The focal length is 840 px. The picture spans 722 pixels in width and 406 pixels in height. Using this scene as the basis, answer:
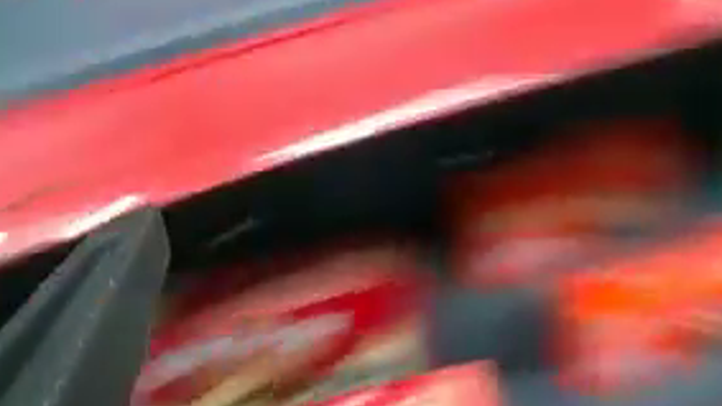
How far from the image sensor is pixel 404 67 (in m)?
0.28

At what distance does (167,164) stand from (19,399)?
0.631 feet

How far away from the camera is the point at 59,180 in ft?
0.88

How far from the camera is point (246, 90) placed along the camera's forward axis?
27.2cm

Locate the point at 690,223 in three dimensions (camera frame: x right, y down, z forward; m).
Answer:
(0.238, 0.015, 0.584)

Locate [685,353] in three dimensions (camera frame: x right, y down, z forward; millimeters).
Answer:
(268, 124, 660)

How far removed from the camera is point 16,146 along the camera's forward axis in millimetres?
260

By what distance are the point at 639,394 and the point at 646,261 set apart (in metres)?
0.13

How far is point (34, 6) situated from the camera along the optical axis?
0.28 metres

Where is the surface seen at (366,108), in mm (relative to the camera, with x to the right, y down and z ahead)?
(2, -32, 284)

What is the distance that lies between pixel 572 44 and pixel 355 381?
0.871ft

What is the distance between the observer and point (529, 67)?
0.965ft

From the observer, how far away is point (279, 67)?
0.27 meters

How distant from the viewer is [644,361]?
65.2 cm

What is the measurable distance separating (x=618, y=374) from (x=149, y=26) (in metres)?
0.51

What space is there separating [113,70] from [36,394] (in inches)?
7.23

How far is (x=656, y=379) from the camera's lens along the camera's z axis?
660mm
